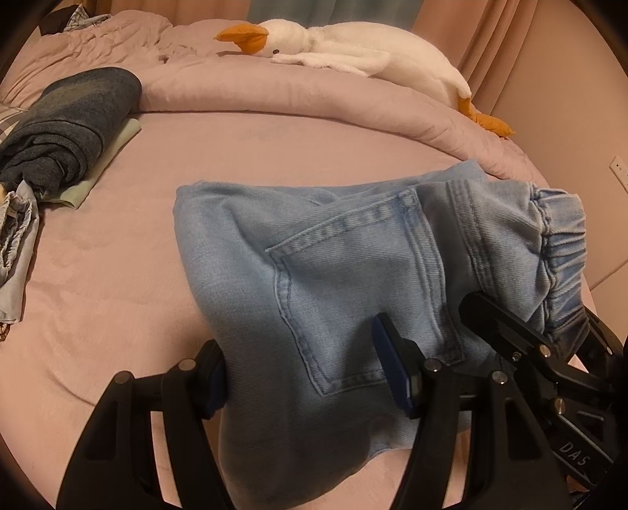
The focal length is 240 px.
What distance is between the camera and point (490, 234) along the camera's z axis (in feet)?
0.302

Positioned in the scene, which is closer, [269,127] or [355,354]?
[355,354]

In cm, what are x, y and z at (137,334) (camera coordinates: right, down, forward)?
(-12.2, 5.3, 13.1)

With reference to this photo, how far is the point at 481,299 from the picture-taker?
9.1 cm

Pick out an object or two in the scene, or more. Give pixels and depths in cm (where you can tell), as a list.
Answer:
- folded dark blue garment (66, 125)
- white plush goose (353, 51): 41.7 cm
- crumpled light blue garment (15, 227)
- rolled pink duvet (314, 102): 33.8 cm

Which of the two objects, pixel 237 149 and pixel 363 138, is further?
pixel 363 138

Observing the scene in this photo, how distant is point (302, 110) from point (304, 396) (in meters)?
0.393

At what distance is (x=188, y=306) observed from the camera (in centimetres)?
15.5

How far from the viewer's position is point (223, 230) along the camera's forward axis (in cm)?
11.9

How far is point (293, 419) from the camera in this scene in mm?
103

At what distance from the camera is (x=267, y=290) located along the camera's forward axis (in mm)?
120

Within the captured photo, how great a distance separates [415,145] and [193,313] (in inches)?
17.86

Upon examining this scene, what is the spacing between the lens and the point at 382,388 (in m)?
0.115

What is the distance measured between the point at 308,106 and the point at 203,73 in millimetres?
187

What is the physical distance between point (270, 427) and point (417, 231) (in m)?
0.122

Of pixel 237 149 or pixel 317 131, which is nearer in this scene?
pixel 237 149

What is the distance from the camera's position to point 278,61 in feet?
1.156

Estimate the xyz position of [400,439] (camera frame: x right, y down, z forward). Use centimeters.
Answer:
(5.3, 10.9, 11.0)
